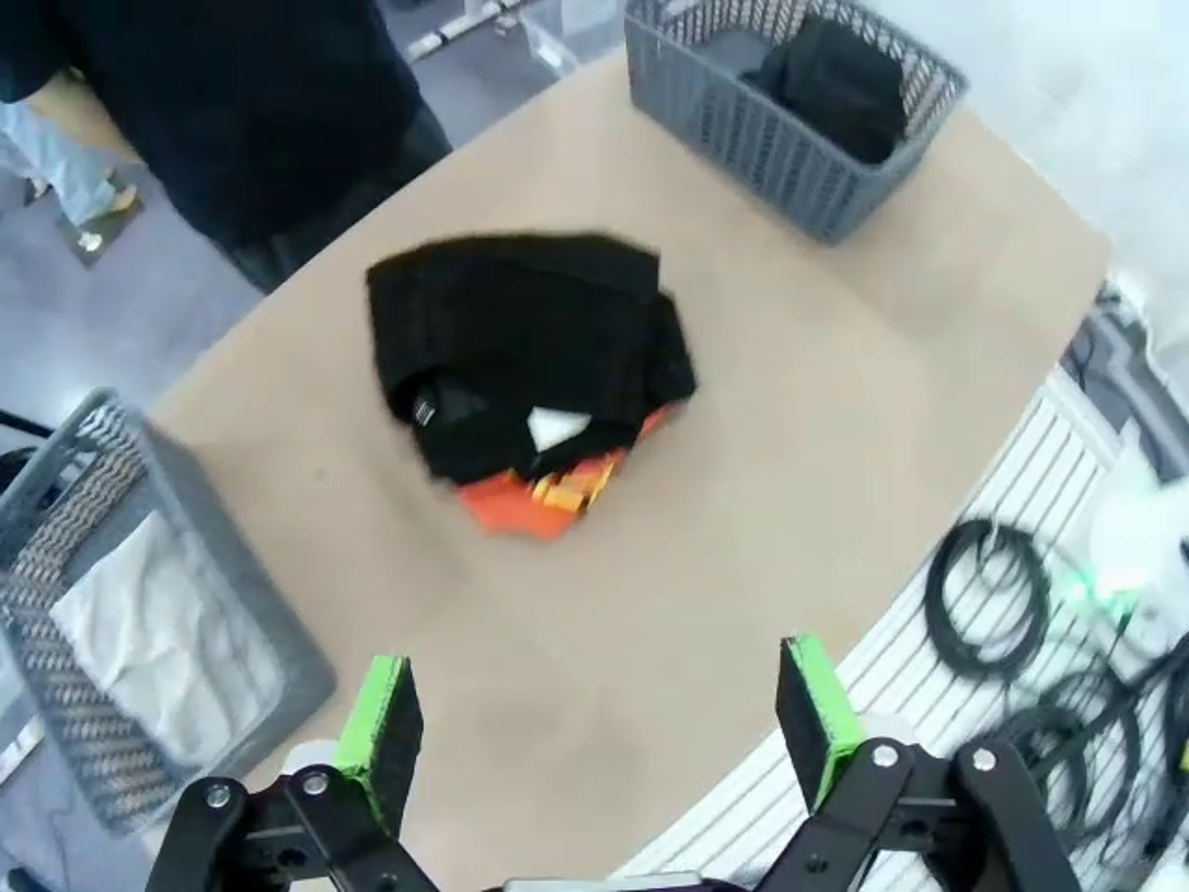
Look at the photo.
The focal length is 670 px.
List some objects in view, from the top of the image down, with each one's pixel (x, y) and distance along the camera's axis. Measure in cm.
- gray plastic basket: [686, 58], 53.4 cm
- black folded clothing: [836, 82], 52.4 cm
- black folded clothing: [470, 335], 43.8 cm
- gray plastic basket: [106, 467], 49.7 cm
- orange cloth: [547, 508], 50.0 cm
- coiled black cable: [985, 537], 64.7 cm
- white cloth: [145, 623], 39.0 cm
- coiled black cable: [1104, 686], 60.2 cm

